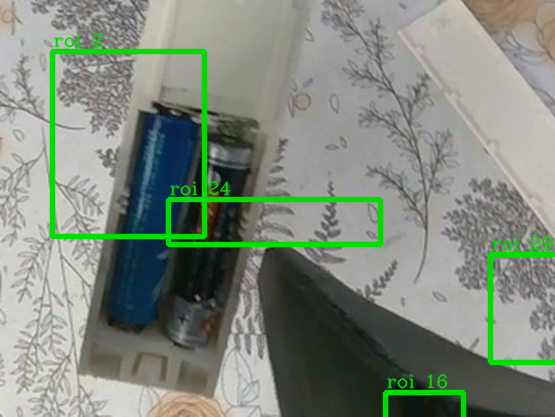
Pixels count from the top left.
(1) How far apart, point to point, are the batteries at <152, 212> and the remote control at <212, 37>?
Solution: 0.034m
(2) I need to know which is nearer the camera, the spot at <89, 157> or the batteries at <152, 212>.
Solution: The batteries at <152, 212>
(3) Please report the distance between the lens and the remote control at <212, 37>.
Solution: 0.125m
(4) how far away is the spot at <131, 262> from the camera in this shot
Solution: 0.133m
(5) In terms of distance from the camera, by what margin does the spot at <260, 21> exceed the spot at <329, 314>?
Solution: 0.021m
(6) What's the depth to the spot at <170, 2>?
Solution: 0.122m
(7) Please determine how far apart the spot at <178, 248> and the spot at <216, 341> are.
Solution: 0.021m
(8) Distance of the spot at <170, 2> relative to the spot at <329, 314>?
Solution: 0.060m
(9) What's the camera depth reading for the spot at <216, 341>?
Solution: 0.143m
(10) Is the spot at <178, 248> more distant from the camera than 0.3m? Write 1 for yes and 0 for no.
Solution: 0
